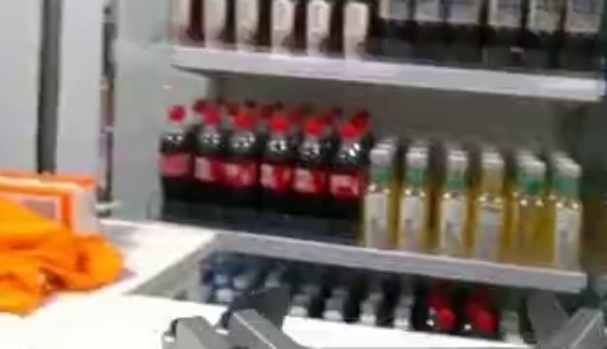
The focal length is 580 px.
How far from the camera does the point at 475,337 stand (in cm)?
107.3

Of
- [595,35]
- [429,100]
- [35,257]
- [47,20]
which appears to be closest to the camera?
[35,257]

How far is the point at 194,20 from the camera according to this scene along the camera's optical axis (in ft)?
3.883

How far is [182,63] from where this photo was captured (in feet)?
3.907

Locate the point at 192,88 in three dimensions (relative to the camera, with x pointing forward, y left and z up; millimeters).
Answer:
(1529, 281, 224)

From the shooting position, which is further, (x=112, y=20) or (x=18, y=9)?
(x=18, y=9)

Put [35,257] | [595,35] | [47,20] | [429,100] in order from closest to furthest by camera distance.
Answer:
[35,257]
[595,35]
[429,100]
[47,20]

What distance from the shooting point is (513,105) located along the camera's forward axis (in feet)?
4.287

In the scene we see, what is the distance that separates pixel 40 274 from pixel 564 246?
0.849 m

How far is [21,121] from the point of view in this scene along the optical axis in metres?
1.947

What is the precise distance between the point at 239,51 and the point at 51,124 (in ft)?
3.336

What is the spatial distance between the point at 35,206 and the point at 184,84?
78.3 cm

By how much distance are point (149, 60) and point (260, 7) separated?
27.5 cm

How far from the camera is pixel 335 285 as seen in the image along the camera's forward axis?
1313 millimetres

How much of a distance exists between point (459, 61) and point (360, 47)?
0.195 meters

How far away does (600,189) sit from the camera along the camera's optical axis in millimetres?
980

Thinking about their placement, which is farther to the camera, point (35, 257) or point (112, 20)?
point (112, 20)

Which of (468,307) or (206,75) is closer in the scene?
(468,307)

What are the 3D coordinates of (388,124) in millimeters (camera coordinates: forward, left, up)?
(1386, -208, 121)

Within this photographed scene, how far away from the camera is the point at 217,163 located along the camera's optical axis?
1.171m

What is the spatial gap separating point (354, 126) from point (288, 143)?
0.135 meters

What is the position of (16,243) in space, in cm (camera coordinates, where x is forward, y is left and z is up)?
(70.8, 32.7, -7.8)

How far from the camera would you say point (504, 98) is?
1309mm
